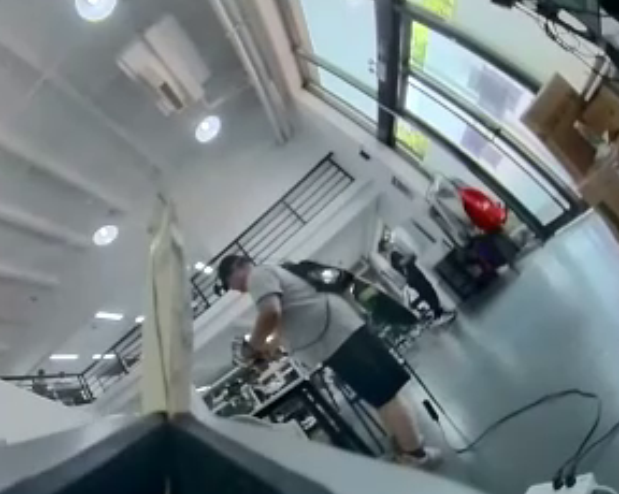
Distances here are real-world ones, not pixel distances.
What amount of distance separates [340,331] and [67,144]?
19.096ft

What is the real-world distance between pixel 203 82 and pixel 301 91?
188.7cm

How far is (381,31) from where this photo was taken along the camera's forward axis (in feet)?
11.103

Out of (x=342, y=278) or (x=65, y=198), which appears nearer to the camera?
(x=342, y=278)

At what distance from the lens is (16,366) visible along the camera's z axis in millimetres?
6189

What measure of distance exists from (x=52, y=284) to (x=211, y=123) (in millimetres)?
6028

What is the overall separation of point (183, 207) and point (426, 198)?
507.3 centimetres

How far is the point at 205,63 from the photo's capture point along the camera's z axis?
5085mm

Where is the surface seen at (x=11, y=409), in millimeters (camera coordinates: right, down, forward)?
(-3703, 2258, 2732)

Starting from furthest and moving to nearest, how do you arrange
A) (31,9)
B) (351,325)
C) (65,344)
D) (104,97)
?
(65,344)
(104,97)
(31,9)
(351,325)

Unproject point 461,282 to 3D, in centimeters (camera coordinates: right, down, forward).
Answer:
(246.3, 54.4, 546.5)

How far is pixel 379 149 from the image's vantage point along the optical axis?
5504 millimetres

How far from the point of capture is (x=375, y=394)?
164.1 cm

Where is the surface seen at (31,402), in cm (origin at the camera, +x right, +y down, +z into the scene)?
(-371.9, 231.6, 311.4)

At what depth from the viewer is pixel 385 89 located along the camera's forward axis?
4245 millimetres

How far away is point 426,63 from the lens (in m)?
3.483

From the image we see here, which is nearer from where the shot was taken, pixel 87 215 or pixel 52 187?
pixel 52 187

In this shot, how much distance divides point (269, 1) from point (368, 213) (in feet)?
13.842

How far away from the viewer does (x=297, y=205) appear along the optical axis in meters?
6.804

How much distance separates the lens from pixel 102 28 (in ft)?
11.733

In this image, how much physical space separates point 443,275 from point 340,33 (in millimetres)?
3961

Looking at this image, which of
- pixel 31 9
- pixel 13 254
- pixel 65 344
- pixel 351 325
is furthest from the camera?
pixel 65 344

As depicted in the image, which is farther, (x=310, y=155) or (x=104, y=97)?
(x=310, y=155)
